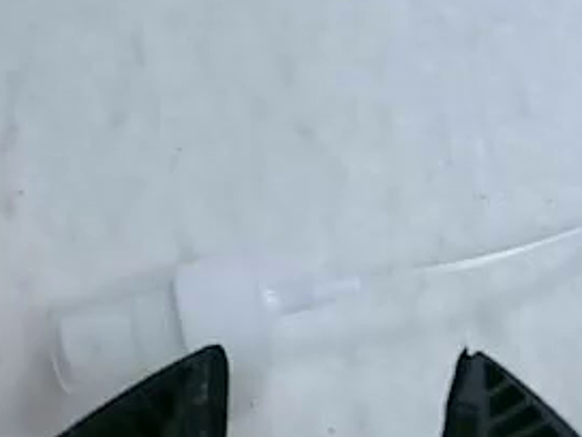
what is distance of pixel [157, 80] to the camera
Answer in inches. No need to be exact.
9 inches
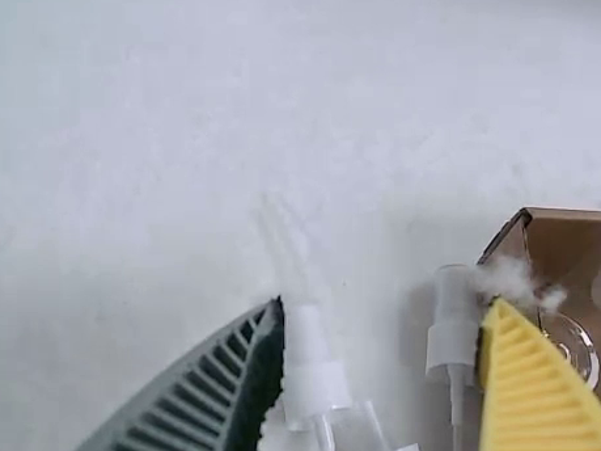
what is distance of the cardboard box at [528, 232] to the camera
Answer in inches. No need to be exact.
8 inches
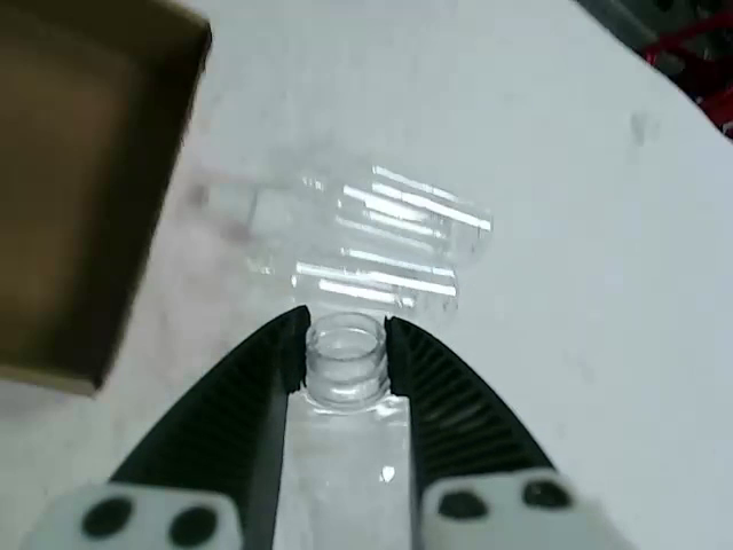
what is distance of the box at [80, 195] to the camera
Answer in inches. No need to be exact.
10 inches
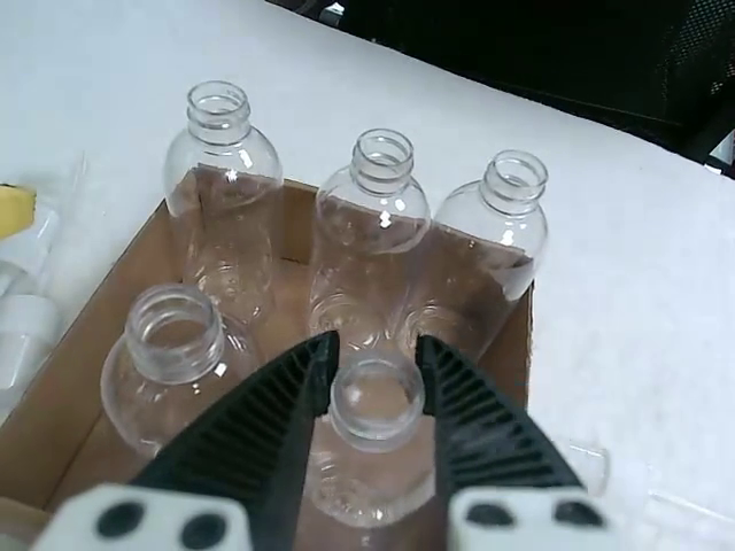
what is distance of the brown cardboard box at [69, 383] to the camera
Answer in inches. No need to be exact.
7 inches
